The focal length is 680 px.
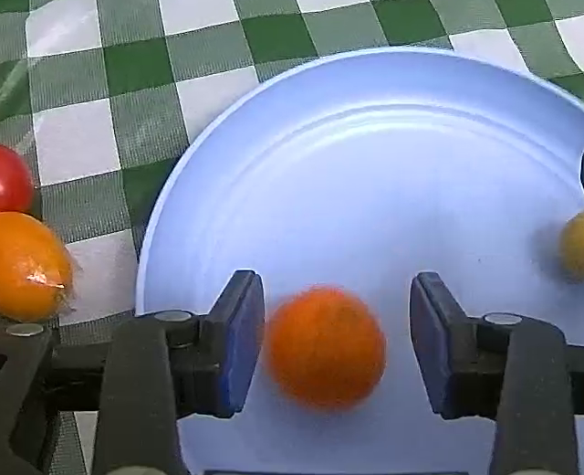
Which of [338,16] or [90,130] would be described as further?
[338,16]

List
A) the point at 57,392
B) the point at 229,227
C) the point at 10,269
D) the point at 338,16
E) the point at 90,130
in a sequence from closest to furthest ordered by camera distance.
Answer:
the point at 57,392
the point at 10,269
the point at 229,227
the point at 90,130
the point at 338,16

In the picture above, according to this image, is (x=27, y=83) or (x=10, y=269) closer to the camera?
(x=10, y=269)

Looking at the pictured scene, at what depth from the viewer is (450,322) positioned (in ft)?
0.35

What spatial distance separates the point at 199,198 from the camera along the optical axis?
0.23m

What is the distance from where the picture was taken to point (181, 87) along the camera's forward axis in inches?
10.52

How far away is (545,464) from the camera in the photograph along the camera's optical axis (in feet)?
0.21

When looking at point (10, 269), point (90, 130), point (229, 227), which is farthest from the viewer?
point (90, 130)

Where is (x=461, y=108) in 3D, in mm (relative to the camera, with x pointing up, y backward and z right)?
(51, -261, 68)

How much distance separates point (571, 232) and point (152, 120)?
16.6 cm

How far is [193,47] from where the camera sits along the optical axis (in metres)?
0.28

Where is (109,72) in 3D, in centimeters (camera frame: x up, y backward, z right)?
(6.6, -26.8, -7.6)

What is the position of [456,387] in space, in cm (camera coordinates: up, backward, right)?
(-2.3, -10.0, 2.5)

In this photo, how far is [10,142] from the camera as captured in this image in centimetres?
25.3

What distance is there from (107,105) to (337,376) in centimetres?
14.4

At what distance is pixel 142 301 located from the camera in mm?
202

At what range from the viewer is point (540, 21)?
11.85 inches

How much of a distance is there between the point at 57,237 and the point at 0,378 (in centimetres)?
14.8

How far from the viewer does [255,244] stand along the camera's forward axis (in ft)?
0.78

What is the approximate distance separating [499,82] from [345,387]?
0.456 ft

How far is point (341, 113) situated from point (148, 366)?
0.18 meters

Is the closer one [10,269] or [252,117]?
[10,269]

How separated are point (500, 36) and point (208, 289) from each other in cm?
17.9
